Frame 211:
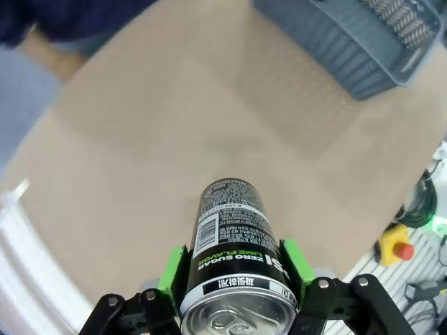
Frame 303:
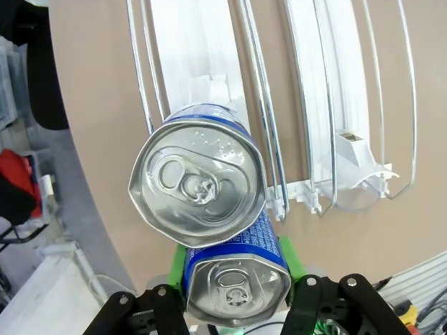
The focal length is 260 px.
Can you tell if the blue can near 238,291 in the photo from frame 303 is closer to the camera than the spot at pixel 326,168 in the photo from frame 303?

yes

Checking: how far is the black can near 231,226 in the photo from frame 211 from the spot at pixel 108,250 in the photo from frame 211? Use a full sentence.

The distance from the black can near 231,226 in the photo from frame 211 to the spot at pixel 108,250 in the photo from frame 211 is 33.4 cm.

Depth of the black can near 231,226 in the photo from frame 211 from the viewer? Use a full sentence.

The distance from the camera to the black can near 231,226 in the photo from frame 211 is 13.0 cm.

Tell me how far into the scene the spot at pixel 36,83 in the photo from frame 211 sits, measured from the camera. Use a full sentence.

Seen from the camera, the spot at pixel 36,83 in the photo from frame 211 lies at a depth of 116.4 cm.

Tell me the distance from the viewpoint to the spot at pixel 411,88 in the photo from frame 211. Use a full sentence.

The spot at pixel 411,88 in the photo from frame 211 lies at roughly 40.9 cm from the camera.

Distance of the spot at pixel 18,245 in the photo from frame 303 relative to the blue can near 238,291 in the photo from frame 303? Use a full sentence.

As the crow flies, the blue can near 238,291 in the photo from frame 303 to the spot at pixel 18,245 in the photo from frame 303 is 191.3 cm.

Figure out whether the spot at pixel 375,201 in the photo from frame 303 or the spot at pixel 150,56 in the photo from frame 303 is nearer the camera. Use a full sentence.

Of the spot at pixel 150,56 in the photo from frame 303 and the spot at pixel 375,201 in the photo from frame 303, the camera is closer to the spot at pixel 150,56 in the photo from frame 303.

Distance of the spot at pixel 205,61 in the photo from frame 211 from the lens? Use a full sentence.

The distance from the camera to the spot at pixel 205,61 in the photo from frame 211 comes out to 40.8 cm.

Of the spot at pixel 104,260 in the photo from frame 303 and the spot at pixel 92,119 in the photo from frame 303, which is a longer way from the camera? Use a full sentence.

As for the spot at pixel 104,260 in the photo from frame 303 and the spot at pixel 92,119 in the photo from frame 303, the farther away is the spot at pixel 104,260 in the photo from frame 303.

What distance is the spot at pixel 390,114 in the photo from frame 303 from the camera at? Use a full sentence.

From where the picture was taken, the spot at pixel 390,114 in the photo from frame 303 is about 22.6 cm away.

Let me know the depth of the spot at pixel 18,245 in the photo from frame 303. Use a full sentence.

From where the picture was taken, the spot at pixel 18,245 in the photo from frame 303 is about 132.0 cm away.

